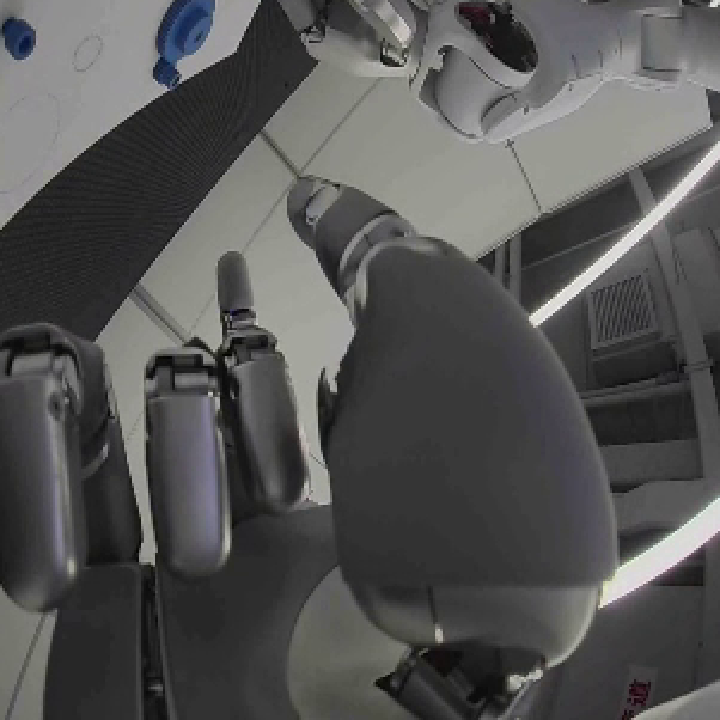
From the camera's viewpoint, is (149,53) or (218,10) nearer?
(149,53)

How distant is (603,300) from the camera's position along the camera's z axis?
2.093 m

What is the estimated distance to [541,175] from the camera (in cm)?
133.3

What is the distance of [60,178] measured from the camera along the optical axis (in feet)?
0.591

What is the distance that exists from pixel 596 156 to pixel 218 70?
1.713 m

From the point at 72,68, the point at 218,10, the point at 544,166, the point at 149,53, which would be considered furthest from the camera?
the point at 544,166

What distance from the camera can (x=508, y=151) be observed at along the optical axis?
4.257 feet

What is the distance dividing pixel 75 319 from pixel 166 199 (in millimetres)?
261

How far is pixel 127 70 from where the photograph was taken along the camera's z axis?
16.9 centimetres

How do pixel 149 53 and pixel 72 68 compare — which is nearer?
pixel 72 68

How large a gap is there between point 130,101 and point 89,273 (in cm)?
28.9

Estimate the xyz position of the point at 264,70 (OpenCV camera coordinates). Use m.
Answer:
(-0.185, -0.470, 0.527)

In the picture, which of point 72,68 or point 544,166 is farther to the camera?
point 544,166

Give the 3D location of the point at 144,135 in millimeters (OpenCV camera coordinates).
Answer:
(-248, -209, 283)

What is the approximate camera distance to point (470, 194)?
1.392 m

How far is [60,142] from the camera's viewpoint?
14.8cm

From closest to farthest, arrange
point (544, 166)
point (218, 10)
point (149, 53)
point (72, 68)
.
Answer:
point (72, 68) → point (149, 53) → point (218, 10) → point (544, 166)

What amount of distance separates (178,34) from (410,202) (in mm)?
1342

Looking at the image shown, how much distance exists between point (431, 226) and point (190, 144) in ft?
3.917

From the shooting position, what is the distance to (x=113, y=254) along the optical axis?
437 mm

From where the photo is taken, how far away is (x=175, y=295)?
1019 millimetres

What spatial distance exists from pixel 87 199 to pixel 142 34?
0.173 metres

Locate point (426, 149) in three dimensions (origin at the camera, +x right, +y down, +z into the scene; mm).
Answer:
(319, -753, 1324)
